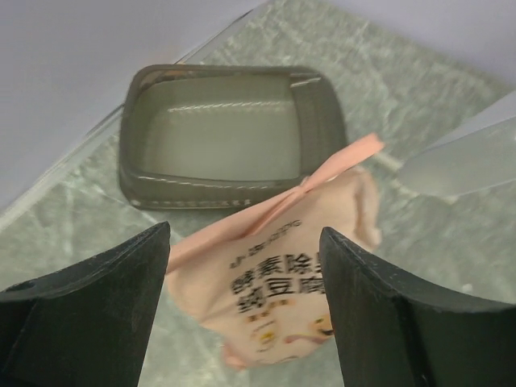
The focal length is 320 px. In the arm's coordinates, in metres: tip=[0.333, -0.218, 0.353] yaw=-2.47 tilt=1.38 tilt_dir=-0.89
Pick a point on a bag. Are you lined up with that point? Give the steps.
Bag: at (244, 276)
Spot straight below the gripper: (255, 298)
Gap right in the image ≈ -0.009 m
Gap up in the image ≈ 0.013 m
Image right, in the arm's axes = (cos(yaw), sin(yaw)) = (cos(-2.47), sin(-2.47)) = (-0.783, -0.622)
Image up, in the arm's axes = (-sin(yaw), cos(yaw)) = (0.622, -0.783)
Move = gap right × image right + gap up × image up = -0.009 × (-0.783, -0.622) + 0.013 × (0.622, -0.783) = (0.015, -0.005) m
Target = tip + move = (0.333, -0.218) + (0.015, -0.005) = (0.348, -0.223) m
Length of the move = √(0.015² + (-0.005)²) = 0.016 m
Lined up (within 0.02 m)? 0.016 < 0.02, so yes
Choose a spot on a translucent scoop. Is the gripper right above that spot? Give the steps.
Translucent scoop: at (473, 159)
Spot straight below the gripper: (255, 298)
Gap right in the image ≈ 0.143 m
Gap up in the image ≈ 0.063 m
Image right, in the arm's axes = (cos(yaw), sin(yaw)) = (cos(-2.47), sin(-2.47)) = (-0.783, -0.622)
Image up, in the arm's axes = (-sin(yaw), cos(yaw)) = (0.622, -0.783)
Move = gap right × image right + gap up × image up = 0.143 × (-0.783, -0.622) + 0.063 × (0.622, -0.783) = (-0.073, -0.138) m
Target = tip + move = (0.333, -0.218) + (-0.073, -0.138) = (0.260, -0.356) m
Length of the move = √((-0.073)² + (-0.138)²) = 0.156 m
Lined up (within 0.02 m)? 0.156 ≥ 0.02, so no
